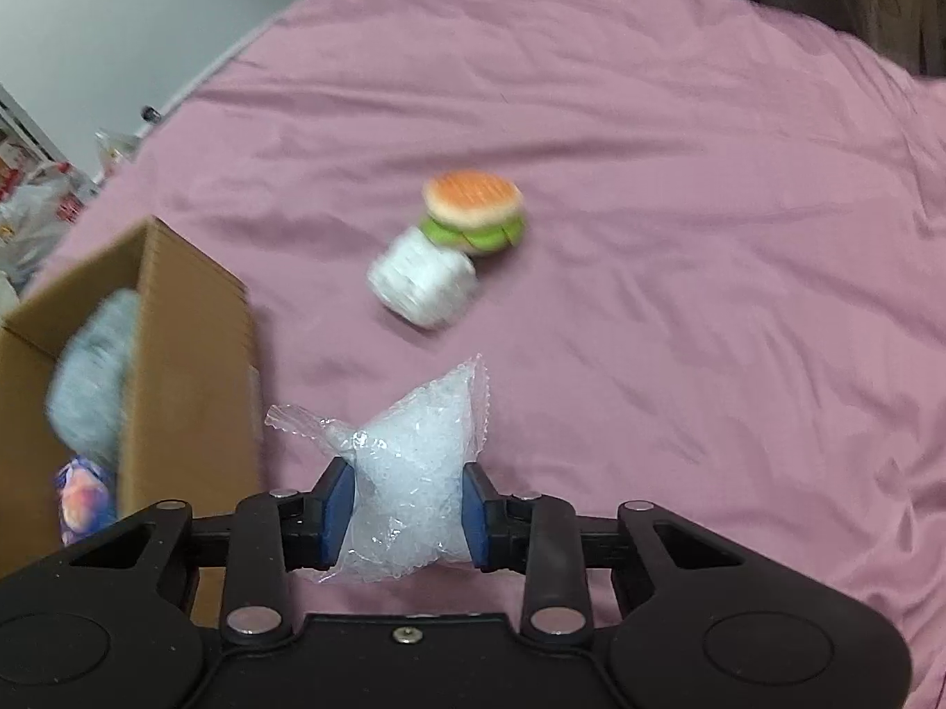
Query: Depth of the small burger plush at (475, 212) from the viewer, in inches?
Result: approximately 9in
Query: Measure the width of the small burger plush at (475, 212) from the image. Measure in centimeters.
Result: approximately 5cm
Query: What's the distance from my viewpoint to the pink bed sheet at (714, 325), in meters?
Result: approximately 0.21m
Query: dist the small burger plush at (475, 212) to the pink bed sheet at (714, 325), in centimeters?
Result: approximately 12cm
